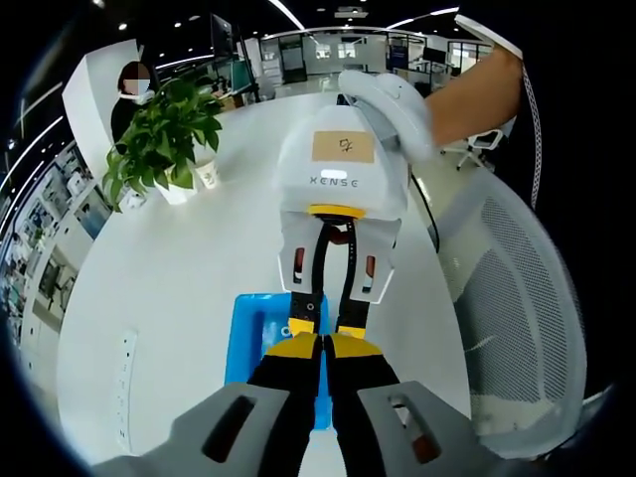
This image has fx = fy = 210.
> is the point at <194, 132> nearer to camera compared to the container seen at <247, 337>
no
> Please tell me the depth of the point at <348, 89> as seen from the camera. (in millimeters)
approx. 85 millimeters
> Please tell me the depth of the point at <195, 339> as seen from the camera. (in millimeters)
approx. 267 millimeters
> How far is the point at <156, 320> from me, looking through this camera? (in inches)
approx. 11.3 inches
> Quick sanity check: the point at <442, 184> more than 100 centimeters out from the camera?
yes
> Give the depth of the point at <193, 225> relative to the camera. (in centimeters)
approx. 44.4 centimeters
